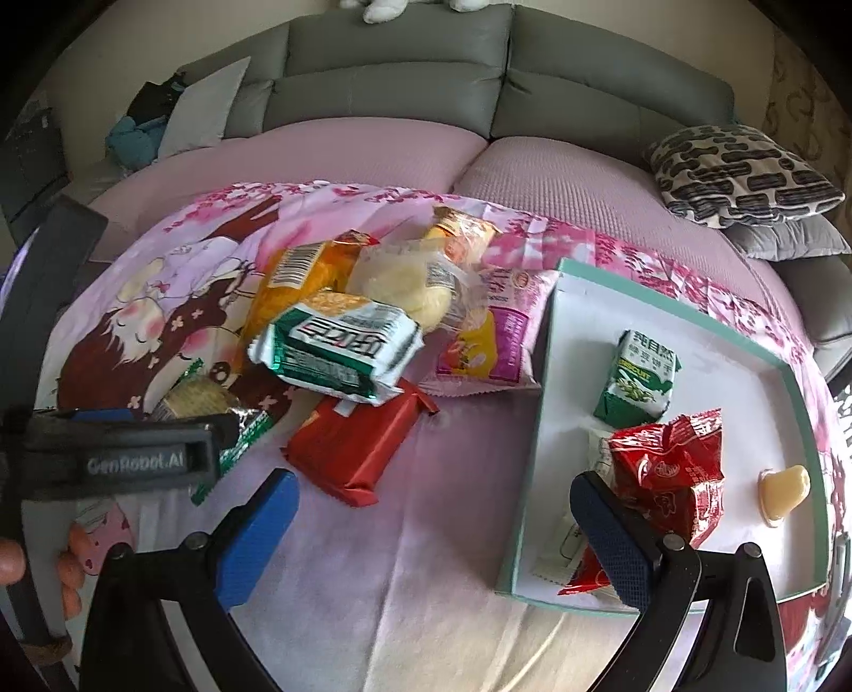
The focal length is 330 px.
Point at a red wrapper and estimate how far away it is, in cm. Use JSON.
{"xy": [344, 445], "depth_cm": 14.2}
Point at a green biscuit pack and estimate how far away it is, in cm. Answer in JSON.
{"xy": [637, 393], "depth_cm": 15.8}
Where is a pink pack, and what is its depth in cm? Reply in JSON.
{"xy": [492, 356], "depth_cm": 16.5}
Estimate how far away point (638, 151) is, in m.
0.592
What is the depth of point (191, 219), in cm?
31.1
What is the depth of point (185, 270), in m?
0.238
